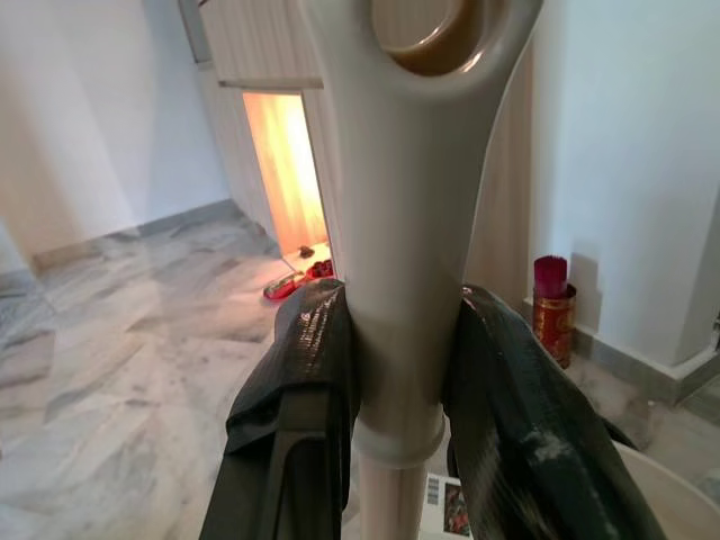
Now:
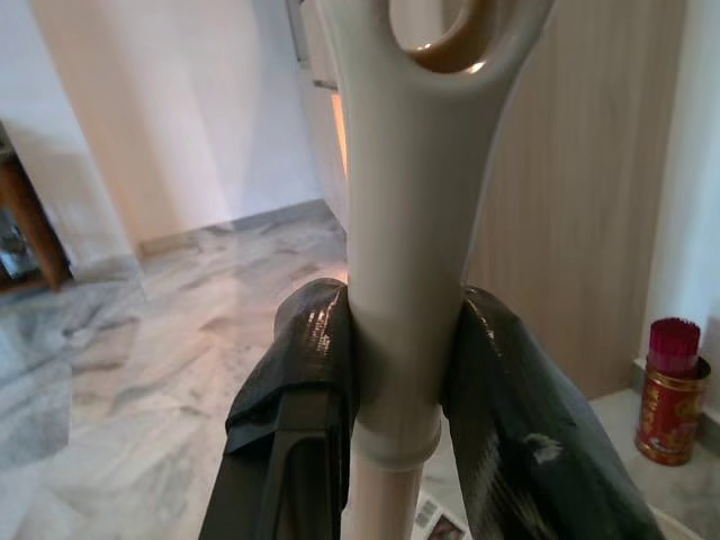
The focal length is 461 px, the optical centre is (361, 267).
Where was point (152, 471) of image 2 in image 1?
[110, 462]
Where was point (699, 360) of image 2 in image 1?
[568, 286]
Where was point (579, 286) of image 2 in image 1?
[479, 239]
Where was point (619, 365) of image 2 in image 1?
[514, 301]
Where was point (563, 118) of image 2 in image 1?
hidden
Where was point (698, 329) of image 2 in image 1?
[565, 261]
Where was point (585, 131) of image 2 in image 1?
hidden
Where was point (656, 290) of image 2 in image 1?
[534, 239]
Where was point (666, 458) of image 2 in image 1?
hidden
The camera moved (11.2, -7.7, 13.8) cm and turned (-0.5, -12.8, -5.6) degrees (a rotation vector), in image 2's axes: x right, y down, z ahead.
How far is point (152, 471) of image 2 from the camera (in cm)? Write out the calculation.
Same point in image 1: (110, 462)
Lens distortion: small
Without the rotation = (110, 462) rotated by (0.5, 12.8, 5.6) degrees = (216, 422)
Shift in x = 216 - 152 = 64 px
Pixels from centre = 216 - 361 = -145 px
Depth = (focal length · move right - pixels from centre · move ahead) / shift = (461 · 11.2 - (-145) · 13.8) / 64 = (5163.2 - (-2001)) / 64 = 7164.2 / 64 = 111.9 cm
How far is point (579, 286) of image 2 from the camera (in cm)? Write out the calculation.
Same point in image 1: (479, 239)
Lens distortion: small
Without the rotation = (479, 239) rotated by (0.5, 12.8, 5.6) degrees = (600, 250)
Shift in y = 250 - 286 = -36 px
Pixels from centre = 250 - 267 = -17 px
Depth = (focal length · move down - pixels from centre · move ahead) / shift = (461 · (-7.7) - (-17) · 13.8) / (-36) = (-3549.7 - (-234.6)) / (-36) = -3315.1 / (-36) = 92.1 cm
